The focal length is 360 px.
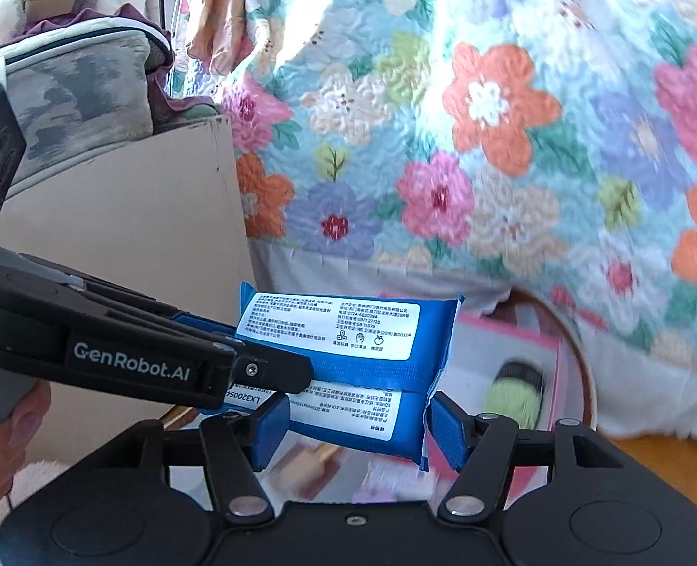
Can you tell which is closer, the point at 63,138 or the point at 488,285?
the point at 63,138

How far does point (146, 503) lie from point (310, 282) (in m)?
0.62

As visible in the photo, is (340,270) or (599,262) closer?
(599,262)

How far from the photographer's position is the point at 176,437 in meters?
0.08

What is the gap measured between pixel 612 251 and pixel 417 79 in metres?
0.39

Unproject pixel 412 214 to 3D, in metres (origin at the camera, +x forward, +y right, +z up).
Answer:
(0.605, 0.107, 0.116)

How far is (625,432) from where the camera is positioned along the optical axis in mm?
409

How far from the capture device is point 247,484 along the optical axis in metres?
0.06

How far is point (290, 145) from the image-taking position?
562 millimetres

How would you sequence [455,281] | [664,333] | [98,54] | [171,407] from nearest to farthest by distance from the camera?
[98,54] < [664,333] < [171,407] < [455,281]

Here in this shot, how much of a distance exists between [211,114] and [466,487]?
68.6cm

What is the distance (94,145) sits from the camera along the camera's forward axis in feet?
1.14

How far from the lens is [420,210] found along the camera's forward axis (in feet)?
1.96

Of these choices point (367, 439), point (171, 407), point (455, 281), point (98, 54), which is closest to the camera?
point (367, 439)

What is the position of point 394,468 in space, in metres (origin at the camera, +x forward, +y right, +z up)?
(0.403, 0.056, -0.223)

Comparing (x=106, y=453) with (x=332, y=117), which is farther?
(x=332, y=117)

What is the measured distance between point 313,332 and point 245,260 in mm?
463

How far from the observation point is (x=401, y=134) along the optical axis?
57.3 cm

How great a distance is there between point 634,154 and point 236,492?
451 millimetres

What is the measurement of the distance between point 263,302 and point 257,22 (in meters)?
0.69

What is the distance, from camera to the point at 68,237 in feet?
1.08

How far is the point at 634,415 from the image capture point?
39.2 centimetres

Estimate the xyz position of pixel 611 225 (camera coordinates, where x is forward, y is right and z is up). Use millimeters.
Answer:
(356, 312, 77)
